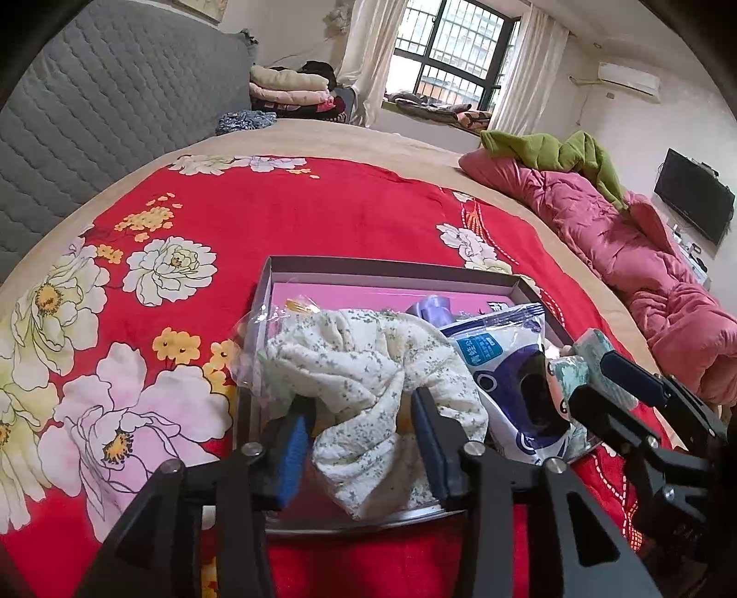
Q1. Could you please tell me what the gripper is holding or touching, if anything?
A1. The gripper's fingers are at a bunched white cloth with a small floral pattern, and appear to be touching it.

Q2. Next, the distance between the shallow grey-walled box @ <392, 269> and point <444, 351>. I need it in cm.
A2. Straight line: 16.6 centimetres.

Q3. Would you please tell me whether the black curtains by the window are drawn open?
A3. The curtains are drawn open, but they are white or cream rather than black.

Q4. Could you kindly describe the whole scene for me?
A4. This is a bedroom with a large bed covered by a red floral blanket, with a shallow box on it holding a patterned cloth and some packages. Black gripper fingers reach in from the bottom and right of the view. Behind the bed are a stack of folded bedding, a window with pale curtains, a wall-mounted air conditioner and a dark screen.

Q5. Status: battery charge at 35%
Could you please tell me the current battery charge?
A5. It is 35%.

